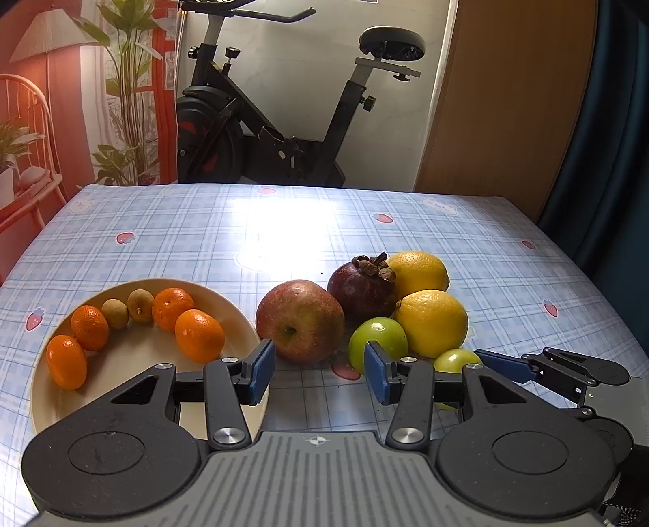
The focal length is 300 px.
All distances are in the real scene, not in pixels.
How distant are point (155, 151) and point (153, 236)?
0.78 meters

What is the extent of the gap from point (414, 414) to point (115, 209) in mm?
472

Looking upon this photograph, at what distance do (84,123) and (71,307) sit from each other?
69.9cm

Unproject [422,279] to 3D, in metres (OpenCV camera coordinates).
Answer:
(0.094, 0.004, 0.260)

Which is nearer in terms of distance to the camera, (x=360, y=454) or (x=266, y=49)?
(x=360, y=454)

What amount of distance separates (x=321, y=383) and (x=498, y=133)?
609 mm

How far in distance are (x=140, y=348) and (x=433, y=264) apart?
0.878ft

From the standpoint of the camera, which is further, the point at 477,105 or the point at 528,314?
the point at 477,105

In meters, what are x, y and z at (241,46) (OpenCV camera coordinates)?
(-0.336, -1.018, 1.030)

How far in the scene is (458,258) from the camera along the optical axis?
14.64 inches

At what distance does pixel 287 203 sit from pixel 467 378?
37.9 cm

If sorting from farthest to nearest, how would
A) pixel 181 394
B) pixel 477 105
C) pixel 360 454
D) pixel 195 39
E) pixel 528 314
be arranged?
pixel 195 39 → pixel 477 105 → pixel 528 314 → pixel 181 394 → pixel 360 454

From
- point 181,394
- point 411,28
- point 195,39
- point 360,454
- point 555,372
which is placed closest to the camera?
point 360,454

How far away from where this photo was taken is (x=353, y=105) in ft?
2.78

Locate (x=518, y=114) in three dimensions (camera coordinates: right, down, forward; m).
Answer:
(0.420, -0.335, 0.464)

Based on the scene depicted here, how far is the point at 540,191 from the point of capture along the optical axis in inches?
21.32

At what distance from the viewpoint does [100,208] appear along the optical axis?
0.37 m

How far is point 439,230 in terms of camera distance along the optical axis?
0.42 m

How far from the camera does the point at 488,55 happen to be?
16.18 inches

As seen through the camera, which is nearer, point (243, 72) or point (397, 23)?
point (397, 23)

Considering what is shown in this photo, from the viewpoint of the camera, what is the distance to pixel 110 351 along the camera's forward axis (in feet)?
0.68

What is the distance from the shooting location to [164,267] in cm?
29.7

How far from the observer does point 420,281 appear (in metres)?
0.26
